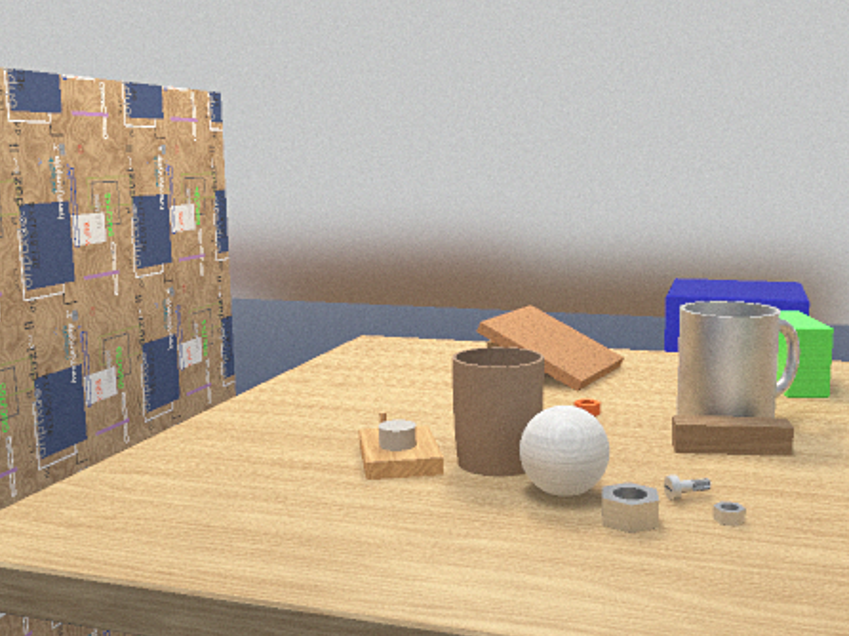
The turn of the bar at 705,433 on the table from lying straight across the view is 9 degrees.
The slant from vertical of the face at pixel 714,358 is 0 degrees.
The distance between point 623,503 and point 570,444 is 5 centimetres.
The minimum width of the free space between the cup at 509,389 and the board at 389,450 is 1 centimetre.
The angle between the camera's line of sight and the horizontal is 10 degrees.
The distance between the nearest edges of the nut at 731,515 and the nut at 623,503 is 3 centimetres.
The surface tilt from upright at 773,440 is 0 degrees.
